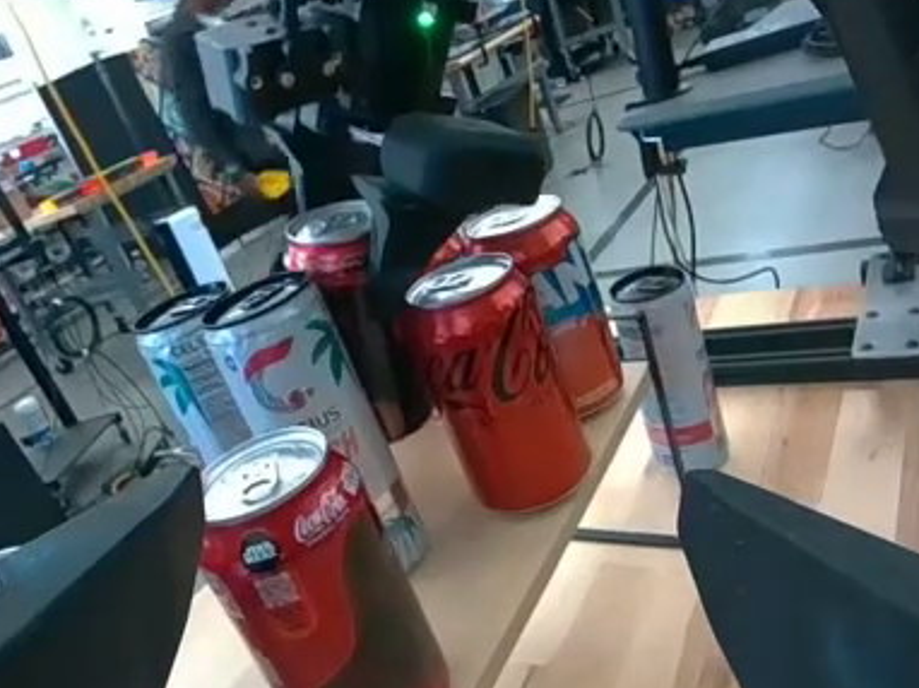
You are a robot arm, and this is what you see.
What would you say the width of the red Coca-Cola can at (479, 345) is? Somewhere near 5.9 centimetres.
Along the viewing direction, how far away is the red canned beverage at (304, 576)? Estimated at 25.5 centimetres.
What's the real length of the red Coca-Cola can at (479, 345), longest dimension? Around 13.0 centimetres, longest side.
